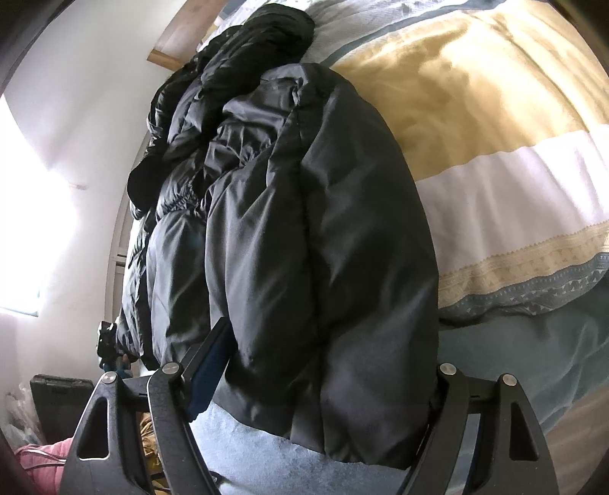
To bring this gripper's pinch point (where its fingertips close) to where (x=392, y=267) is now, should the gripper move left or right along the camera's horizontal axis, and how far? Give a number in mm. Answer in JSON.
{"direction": "right", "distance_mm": 28}

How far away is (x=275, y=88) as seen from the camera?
0.489 ft

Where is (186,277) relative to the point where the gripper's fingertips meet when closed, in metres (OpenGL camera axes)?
(-0.098, 0.022, -0.037)

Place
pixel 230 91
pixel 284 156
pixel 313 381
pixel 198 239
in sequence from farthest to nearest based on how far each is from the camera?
pixel 230 91 → pixel 198 239 → pixel 284 156 → pixel 313 381

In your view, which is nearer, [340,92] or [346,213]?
[346,213]

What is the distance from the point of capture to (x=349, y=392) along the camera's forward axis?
0.236ft

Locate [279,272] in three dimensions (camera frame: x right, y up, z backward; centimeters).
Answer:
(-1.1, -0.5, -8.8)

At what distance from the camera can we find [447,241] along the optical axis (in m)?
0.106

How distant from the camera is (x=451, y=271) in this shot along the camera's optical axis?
106mm

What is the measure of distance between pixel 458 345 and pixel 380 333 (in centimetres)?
7.2

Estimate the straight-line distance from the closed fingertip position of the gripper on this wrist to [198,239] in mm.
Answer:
110

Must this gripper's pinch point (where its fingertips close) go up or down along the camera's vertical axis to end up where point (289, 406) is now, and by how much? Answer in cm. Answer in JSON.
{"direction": "down", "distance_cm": 2.3}

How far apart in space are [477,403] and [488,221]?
3.43 inches

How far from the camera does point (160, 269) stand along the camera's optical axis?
187 mm

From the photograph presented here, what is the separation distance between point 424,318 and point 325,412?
0.050 m

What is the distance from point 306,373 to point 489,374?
0.335ft

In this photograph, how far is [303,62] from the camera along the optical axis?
0.204 meters

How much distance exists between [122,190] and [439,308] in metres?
1.914

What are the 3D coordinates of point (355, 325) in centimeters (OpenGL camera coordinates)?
(1.7, -2.4, -8.1)

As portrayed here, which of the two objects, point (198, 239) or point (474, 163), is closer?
point (474, 163)

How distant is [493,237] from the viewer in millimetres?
93

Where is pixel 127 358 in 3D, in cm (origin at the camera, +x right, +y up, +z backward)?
(-44.2, -24.0, -40.2)

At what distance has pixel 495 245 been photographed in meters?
0.092

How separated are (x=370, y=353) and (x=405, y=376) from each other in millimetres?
14

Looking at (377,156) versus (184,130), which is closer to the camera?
(377,156)

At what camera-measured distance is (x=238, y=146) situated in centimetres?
17.0

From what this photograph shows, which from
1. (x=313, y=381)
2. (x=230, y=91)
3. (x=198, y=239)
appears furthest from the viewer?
(x=230, y=91)
